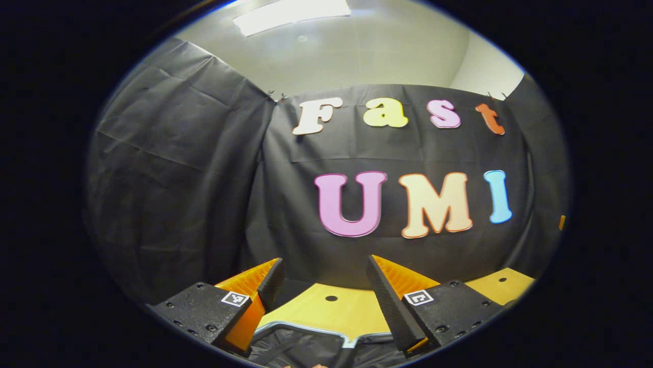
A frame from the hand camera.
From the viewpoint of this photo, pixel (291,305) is 47.2 cm away.
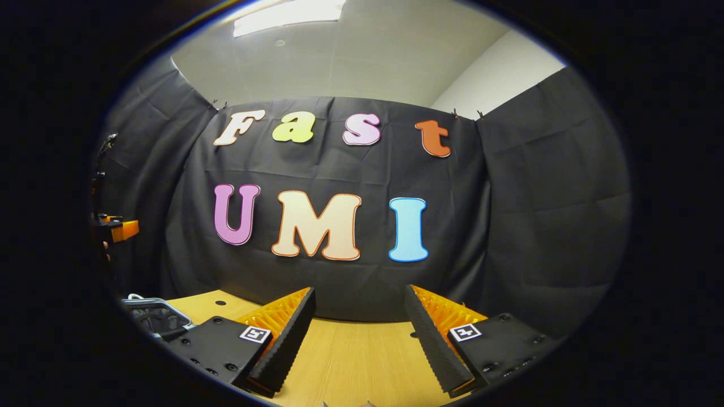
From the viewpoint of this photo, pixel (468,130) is 92.0 cm away.
